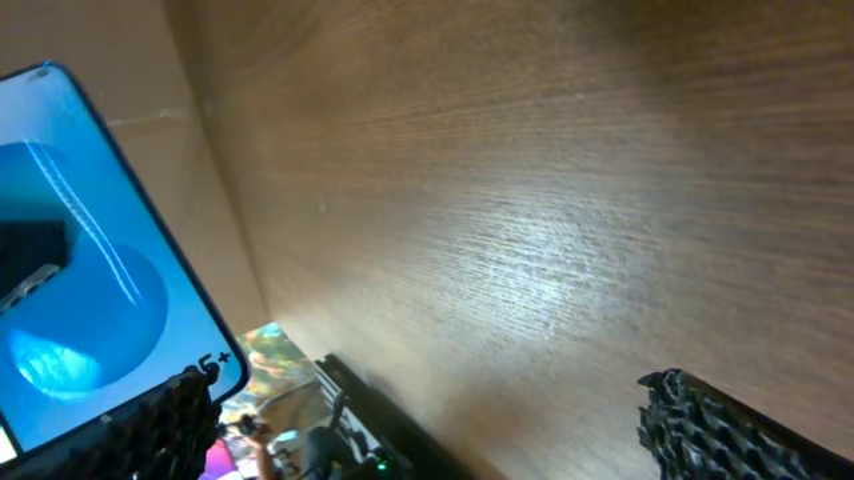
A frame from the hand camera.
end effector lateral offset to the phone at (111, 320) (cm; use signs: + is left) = 12.1
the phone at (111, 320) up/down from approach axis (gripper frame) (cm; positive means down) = 2.7
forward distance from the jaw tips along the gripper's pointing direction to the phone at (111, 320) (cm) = 6.6
